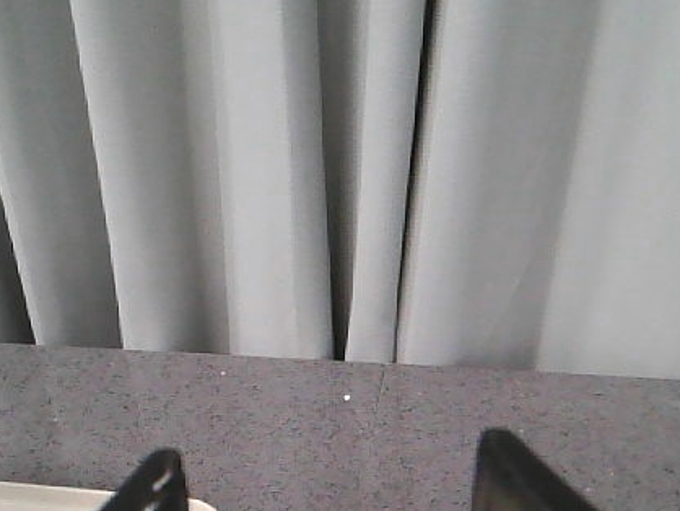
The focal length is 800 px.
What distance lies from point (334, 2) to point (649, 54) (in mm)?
218

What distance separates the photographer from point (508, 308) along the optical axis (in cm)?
66.1

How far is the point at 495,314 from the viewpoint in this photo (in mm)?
659

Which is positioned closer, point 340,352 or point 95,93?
point 95,93

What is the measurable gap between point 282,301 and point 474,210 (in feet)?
0.57

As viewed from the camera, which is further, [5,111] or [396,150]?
[5,111]

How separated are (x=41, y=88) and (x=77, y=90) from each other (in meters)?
0.03

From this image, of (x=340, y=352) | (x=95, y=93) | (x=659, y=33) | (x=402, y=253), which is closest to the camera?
(x=659, y=33)

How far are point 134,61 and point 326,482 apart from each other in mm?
332

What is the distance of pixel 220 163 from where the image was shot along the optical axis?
626 mm

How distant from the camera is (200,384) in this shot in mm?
642

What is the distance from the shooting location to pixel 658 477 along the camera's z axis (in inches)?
21.08

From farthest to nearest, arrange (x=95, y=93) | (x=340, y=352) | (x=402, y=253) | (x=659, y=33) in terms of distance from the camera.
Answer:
(x=340, y=352), (x=402, y=253), (x=95, y=93), (x=659, y=33)

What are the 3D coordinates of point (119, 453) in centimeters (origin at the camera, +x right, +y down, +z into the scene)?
(-15.8, 14.2, 56.8)

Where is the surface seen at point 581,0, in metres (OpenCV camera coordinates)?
(0.163, -0.172, 0.555)

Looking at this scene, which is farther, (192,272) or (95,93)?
(192,272)

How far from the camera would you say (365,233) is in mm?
613

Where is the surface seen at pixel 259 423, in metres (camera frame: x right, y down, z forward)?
(-0.060, 0.126, 0.595)

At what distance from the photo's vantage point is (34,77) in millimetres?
620

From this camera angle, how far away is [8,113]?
24.37 inches

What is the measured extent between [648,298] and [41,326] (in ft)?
1.67

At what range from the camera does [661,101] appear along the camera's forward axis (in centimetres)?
56.4

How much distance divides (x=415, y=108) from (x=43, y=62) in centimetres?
28.7
